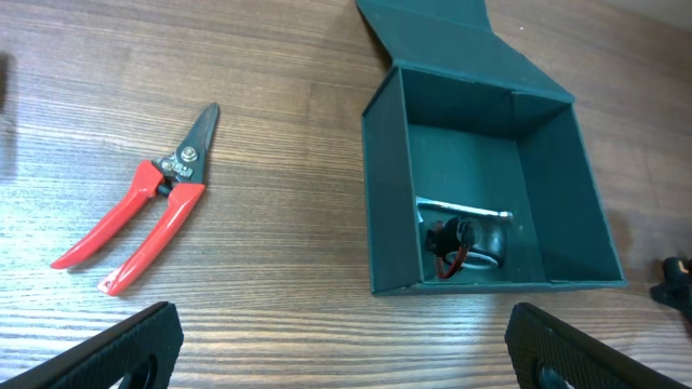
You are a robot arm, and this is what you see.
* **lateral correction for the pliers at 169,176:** Left.
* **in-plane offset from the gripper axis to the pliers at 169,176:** Left: 13.7cm / down: 3.4cm.
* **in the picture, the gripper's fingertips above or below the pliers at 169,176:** Below.
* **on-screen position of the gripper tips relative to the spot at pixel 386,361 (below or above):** Above.
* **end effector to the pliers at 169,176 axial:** 17.8cm.
